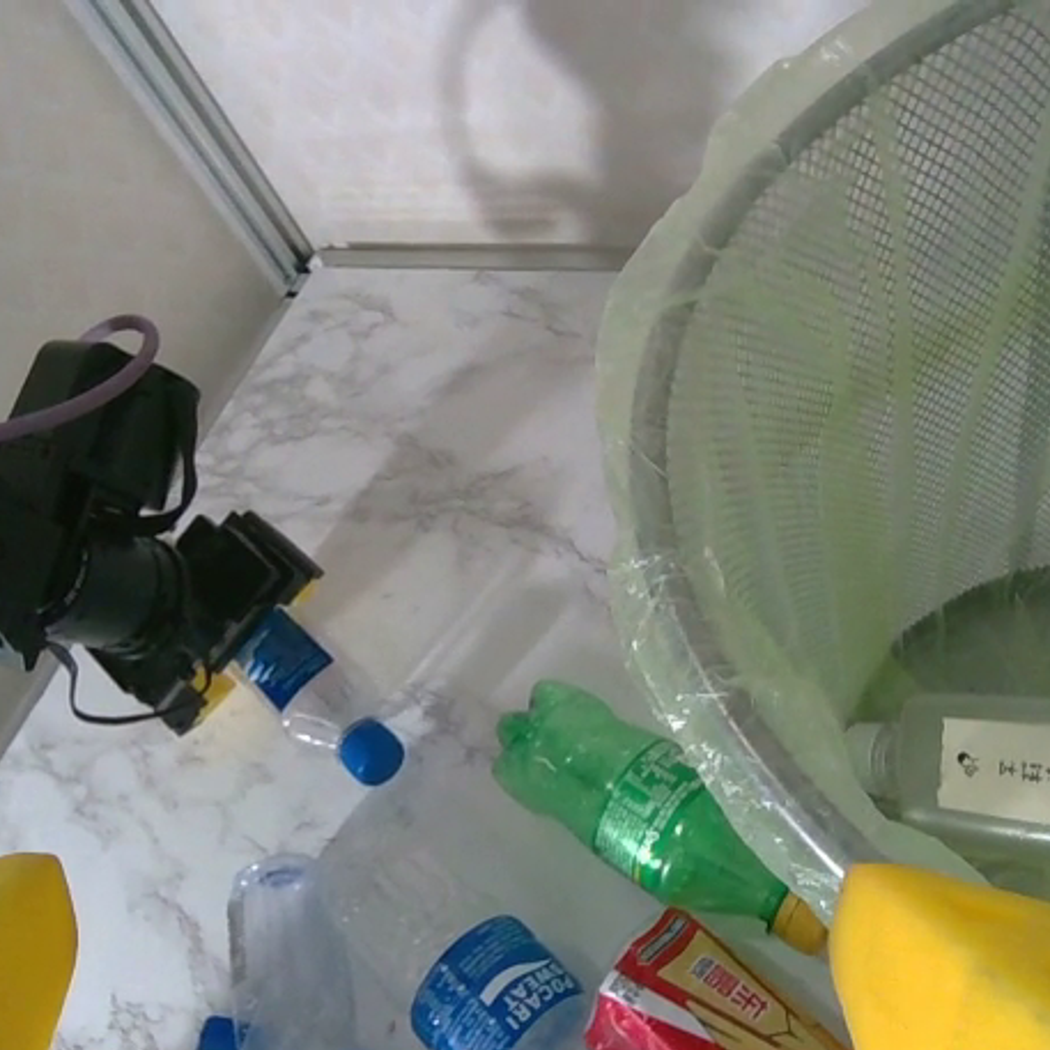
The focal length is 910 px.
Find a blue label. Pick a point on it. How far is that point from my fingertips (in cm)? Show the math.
Where the fingertips would meet: pixel (453, 907), depth ~ 9.3 cm
Blue label: pixel (497, 982), depth ~ 35.9 cm
Ahead = object depth - fingertip depth = 35.9 - 9.3 = 26.6 cm
Right of the fingertips ~ 1.9 cm
Down from the fingertips ~ 13.3 cm
Straight-line distance = sqrt(ahead**2 + right**2 + down**2) = sqrt(26.6**2 + 1.9**2 + 13.3**2) = 29.8 cm
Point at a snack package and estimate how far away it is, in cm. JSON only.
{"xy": [690, 1028], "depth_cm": 32.2}
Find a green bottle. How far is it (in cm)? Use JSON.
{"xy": [619, 782], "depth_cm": 38.3}
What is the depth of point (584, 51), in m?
0.539
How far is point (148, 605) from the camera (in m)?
0.410
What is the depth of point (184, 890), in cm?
51.5
